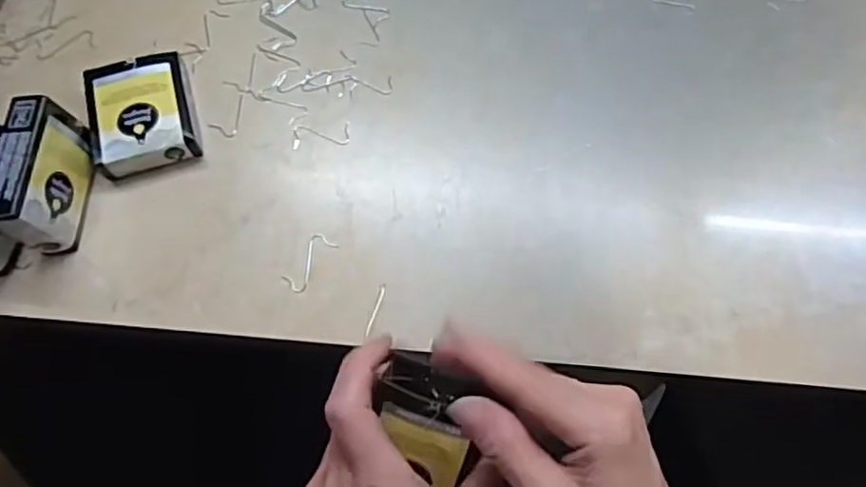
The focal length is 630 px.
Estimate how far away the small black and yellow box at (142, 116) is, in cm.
39.5
